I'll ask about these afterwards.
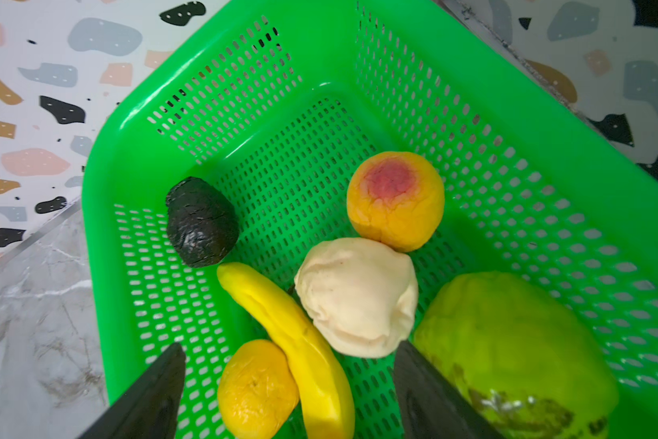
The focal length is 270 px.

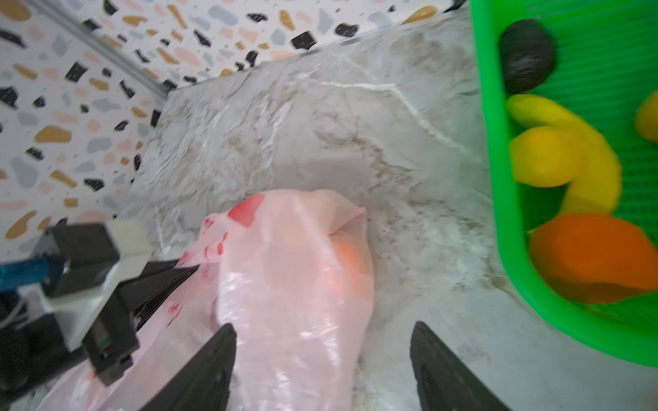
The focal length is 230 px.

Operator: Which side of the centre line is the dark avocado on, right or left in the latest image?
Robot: Right.
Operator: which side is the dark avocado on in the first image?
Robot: Left.
